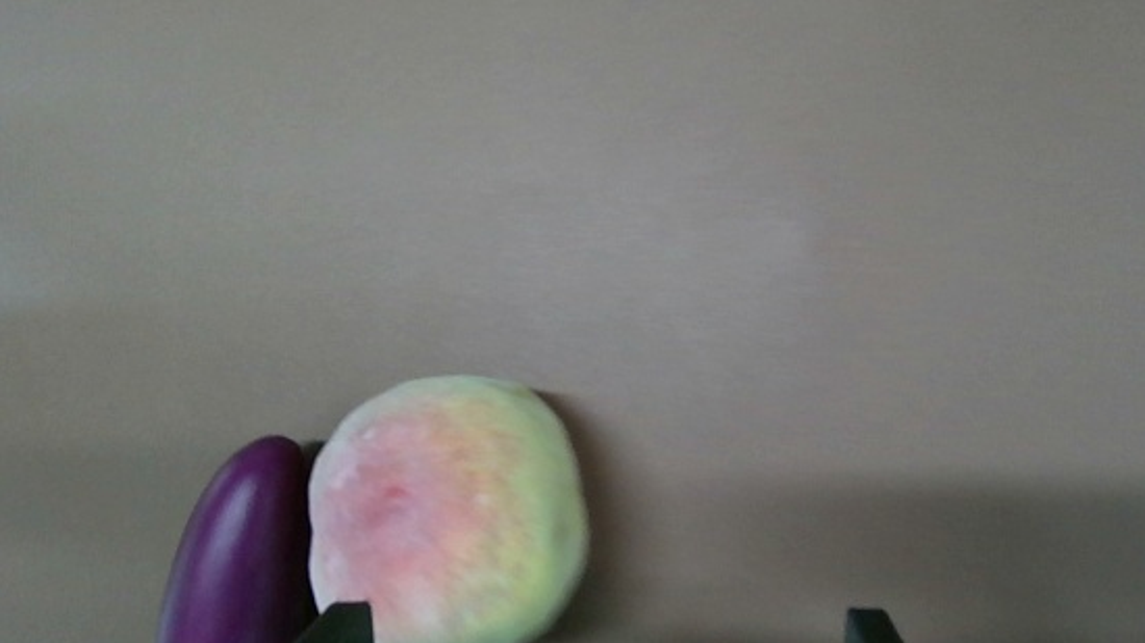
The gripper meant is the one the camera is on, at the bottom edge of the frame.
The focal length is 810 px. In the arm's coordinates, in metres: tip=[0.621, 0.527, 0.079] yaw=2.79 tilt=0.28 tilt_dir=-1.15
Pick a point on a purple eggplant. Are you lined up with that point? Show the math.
Purple eggplant: at (236, 610)
Spot straight below the gripper: (685, 553)
Error right in the image ≈ -0.126 m
Error up in the image ≈ -0.012 m
Image right, in the arm's axes = (cos(yaw), sin(yaw)) = (cos(2.79), sin(2.79)) = (-0.939, 0.344)
Image up, in the arm's axes = (-sin(yaw), cos(yaw)) = (-0.344, -0.939)
Move = error right × image right + error up × image up = -0.126 × (-0.939, 0.344) + (-0.012) × (-0.344, -0.939) = (0.122, -0.032) m
Goal = tip + move = (0.621, 0.527) + (0.122, -0.032) = (0.743, 0.495) m
Distance to move = √(0.122² + (-0.032)²) = 0.126 m
Lined up (within 0.02 m)? 0.126 ≥ 0.02, so no
